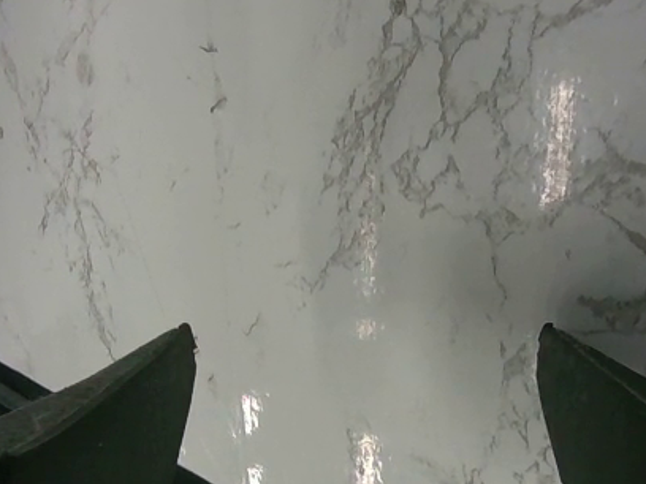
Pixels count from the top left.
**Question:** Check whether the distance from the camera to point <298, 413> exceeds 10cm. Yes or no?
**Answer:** yes

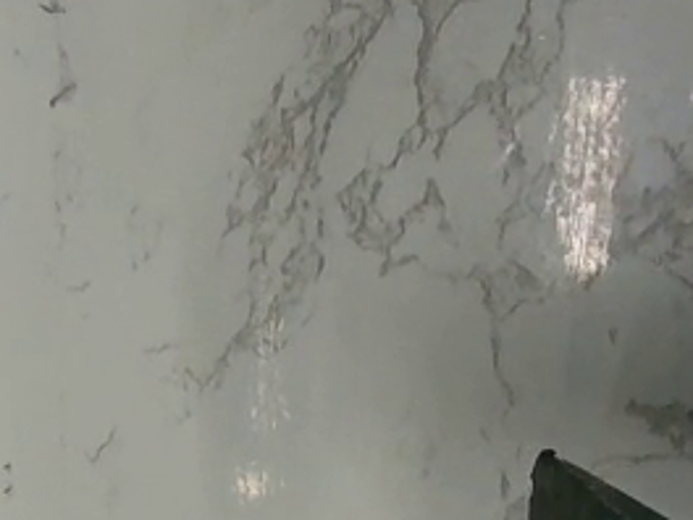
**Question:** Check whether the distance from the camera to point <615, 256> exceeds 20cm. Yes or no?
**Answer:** no

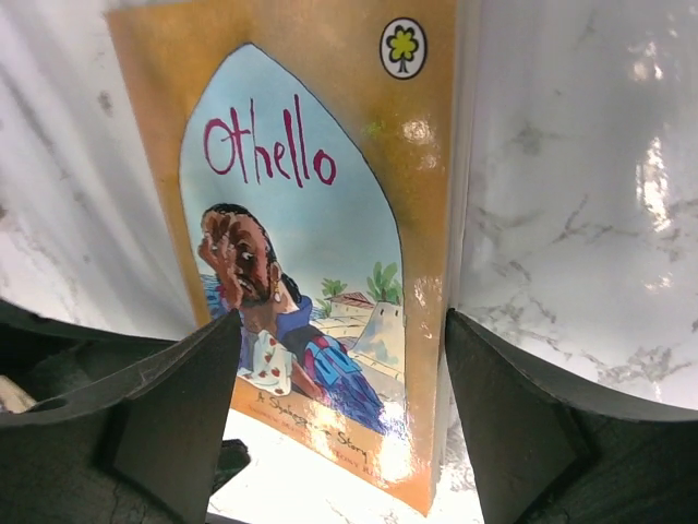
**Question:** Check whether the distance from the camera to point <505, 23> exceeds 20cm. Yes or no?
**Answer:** no

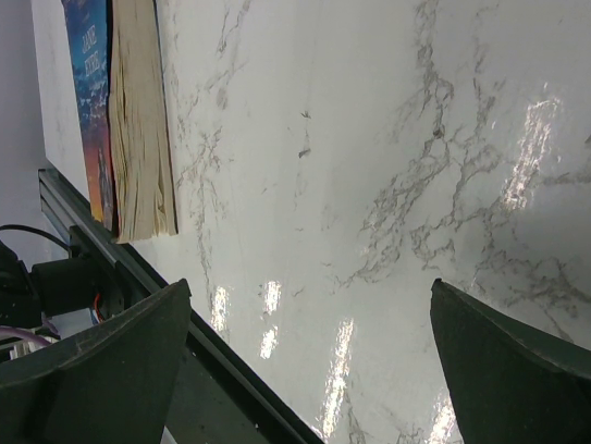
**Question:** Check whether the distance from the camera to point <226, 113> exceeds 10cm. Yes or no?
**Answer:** yes

